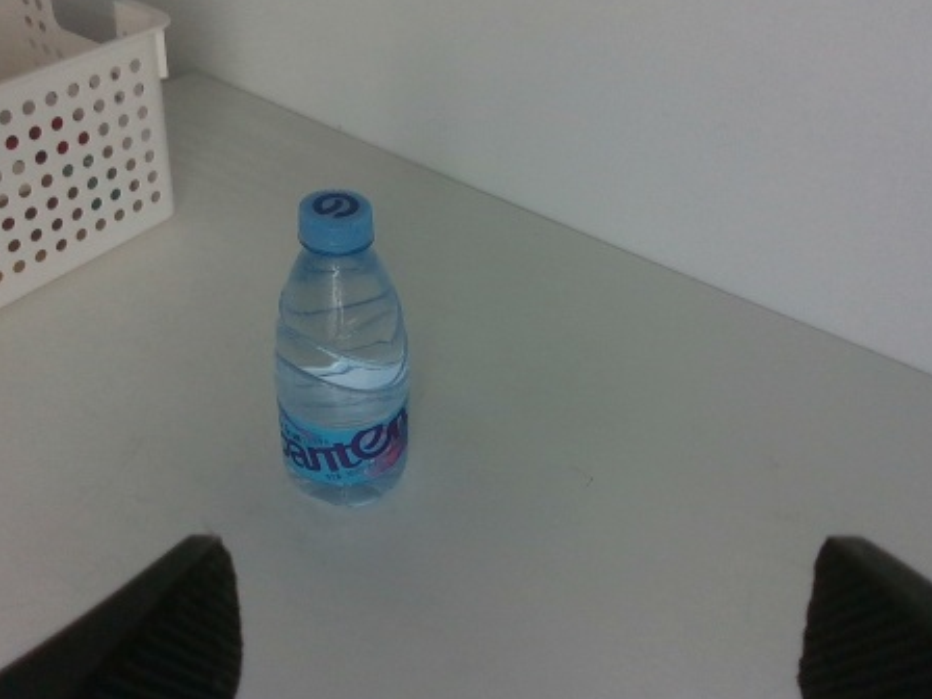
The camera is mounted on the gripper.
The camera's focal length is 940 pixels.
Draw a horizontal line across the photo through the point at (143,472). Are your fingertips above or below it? Below.
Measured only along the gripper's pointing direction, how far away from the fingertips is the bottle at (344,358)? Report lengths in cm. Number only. 28.5
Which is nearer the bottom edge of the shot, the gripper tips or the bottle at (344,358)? The gripper tips.
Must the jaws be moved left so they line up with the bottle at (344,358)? Yes.
